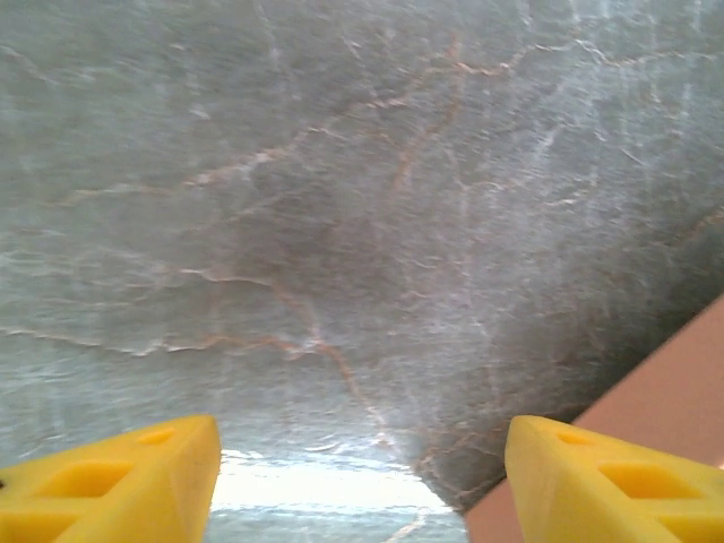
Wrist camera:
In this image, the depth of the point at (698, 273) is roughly 14.7cm.
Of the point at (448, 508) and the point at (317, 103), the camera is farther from the point at (448, 508).
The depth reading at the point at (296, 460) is 13.2cm.
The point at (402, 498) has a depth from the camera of 13.9cm.
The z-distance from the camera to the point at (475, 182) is 13.0cm.
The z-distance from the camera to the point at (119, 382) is 12.0cm.
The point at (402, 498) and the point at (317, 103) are 12.1cm apart.
